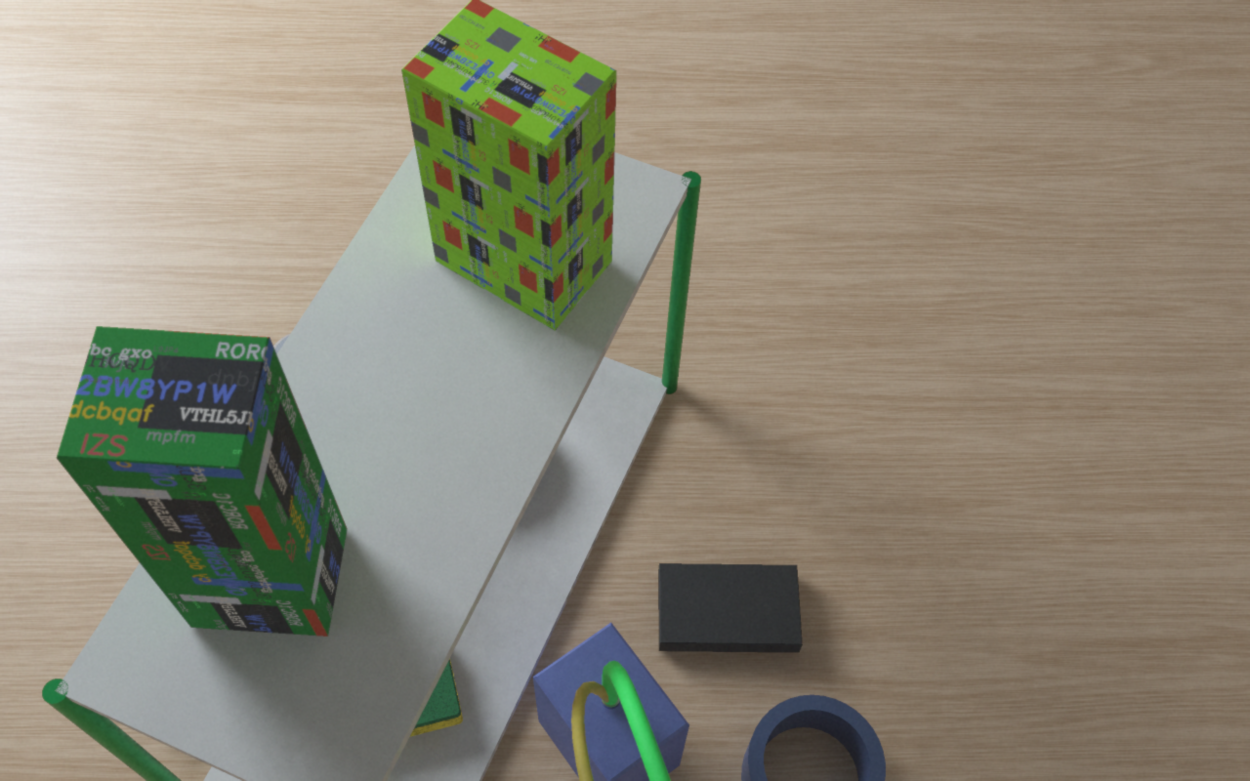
Which sits further from the lens, the spot at (x=785, y=593) or the box at (x=515, y=159)? -> spot at (x=785, y=593)
Taking depth into account, what's the distance between the box at (x=515, y=159) and the spot at (x=727, y=632), in cm? Roughly is fine. Number only. -> 46
How far back from the lens is the spot at (x=500, y=600), in cm? Roughly is fine. Number only. -> 103
I wonder if the spot at (x=727, y=632) is further away from the camera than the spot at (x=773, y=212). Yes or no? -> no
Is the spot at (x=756, y=649) less than 50 cm out from the lens? Yes or no? -> no
